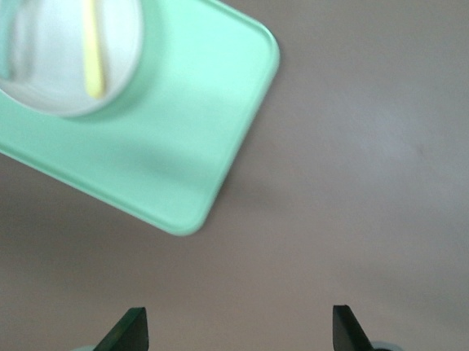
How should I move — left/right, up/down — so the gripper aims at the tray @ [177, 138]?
0.09 m left and 0.10 m up
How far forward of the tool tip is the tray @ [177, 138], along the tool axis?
0.22 m
